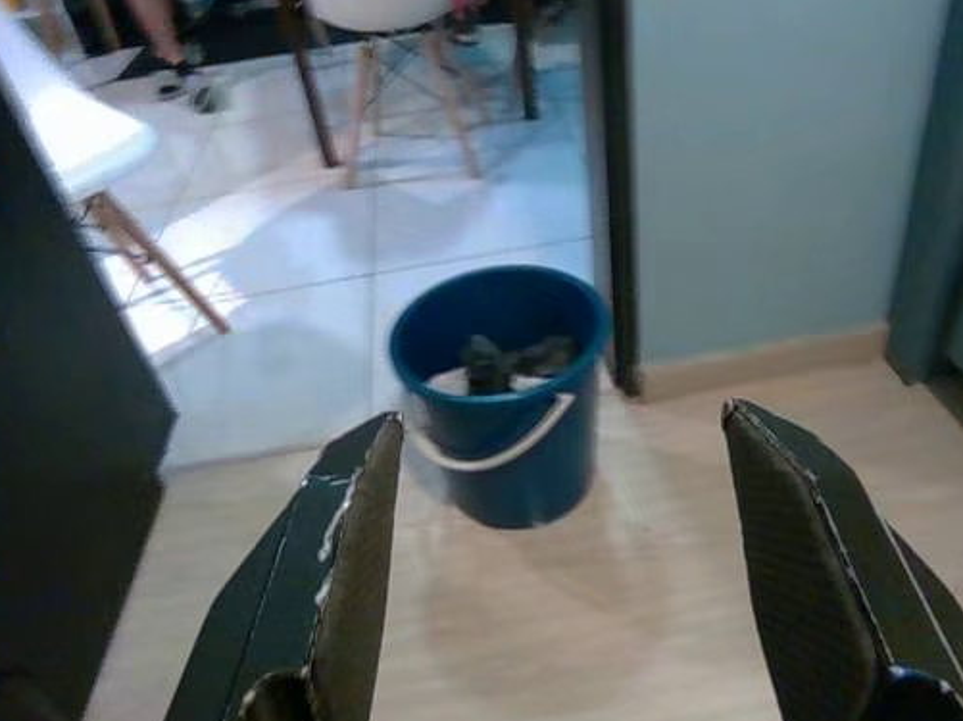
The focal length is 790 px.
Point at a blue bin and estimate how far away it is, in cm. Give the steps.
Pixel: (516, 452)
Opposite edges: (405, 385), (596, 406)
Size in pixels = √((596 - 405)² + (406 - 385)²) = 192 px
Physical size ≈ 23.5 cm
Depth = focal length · physical size / size in pixels = 790 · 23.5 / 192 = 96.7 cm
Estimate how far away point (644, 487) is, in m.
1.054
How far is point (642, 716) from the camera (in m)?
0.816
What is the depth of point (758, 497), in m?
0.096
